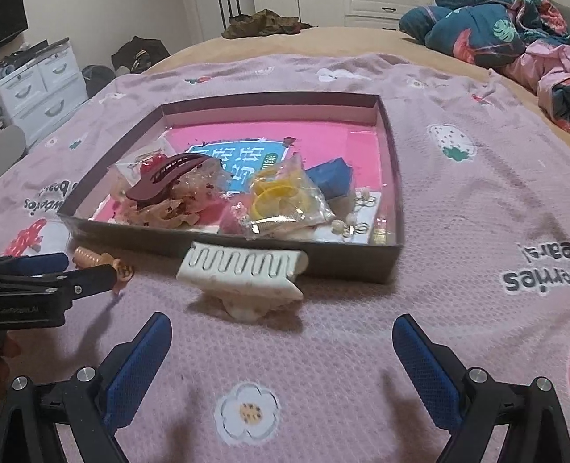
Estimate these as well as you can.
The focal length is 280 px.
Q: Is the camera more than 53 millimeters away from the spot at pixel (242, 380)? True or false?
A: true
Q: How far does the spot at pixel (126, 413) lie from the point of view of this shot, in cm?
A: Estimated at 6.2 centimeters.
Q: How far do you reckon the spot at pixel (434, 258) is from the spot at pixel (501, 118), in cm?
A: Just about 34.3 centimeters.
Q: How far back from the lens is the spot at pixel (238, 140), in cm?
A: Approximately 30.1 centimeters.
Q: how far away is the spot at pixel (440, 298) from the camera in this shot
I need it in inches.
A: 5.8 inches, roughly.
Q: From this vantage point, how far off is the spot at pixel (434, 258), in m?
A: Roughly 0.169 meters.
